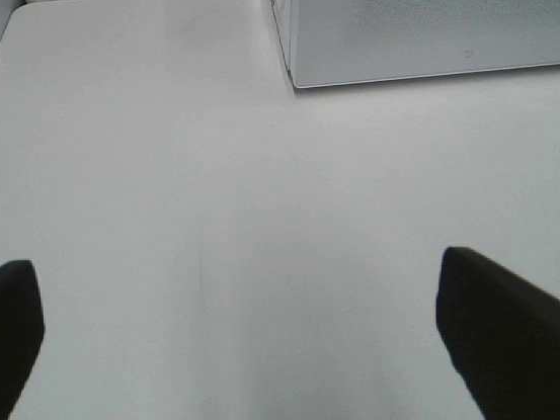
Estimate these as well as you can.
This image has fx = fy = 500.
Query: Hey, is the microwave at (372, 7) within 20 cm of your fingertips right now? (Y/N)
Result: N
